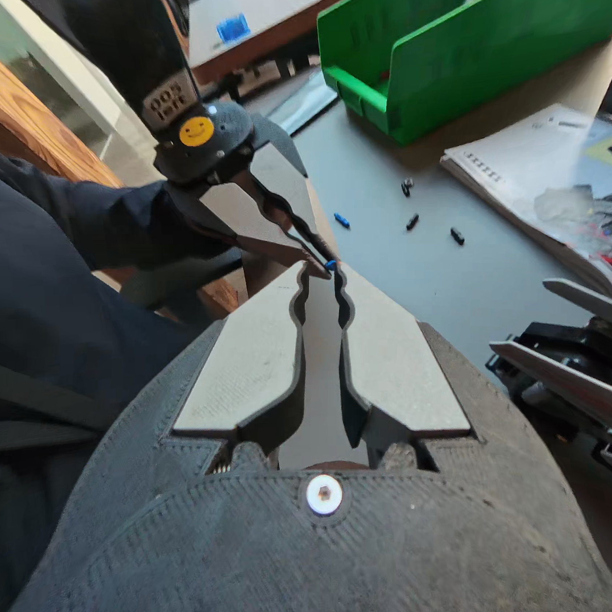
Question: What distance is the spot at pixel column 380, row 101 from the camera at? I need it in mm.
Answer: 298

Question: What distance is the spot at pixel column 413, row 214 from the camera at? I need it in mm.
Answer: 270

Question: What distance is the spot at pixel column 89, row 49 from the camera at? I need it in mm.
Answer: 143

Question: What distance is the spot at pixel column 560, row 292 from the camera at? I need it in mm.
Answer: 122

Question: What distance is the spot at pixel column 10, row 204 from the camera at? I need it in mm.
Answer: 224

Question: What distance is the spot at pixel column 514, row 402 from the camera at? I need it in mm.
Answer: 164

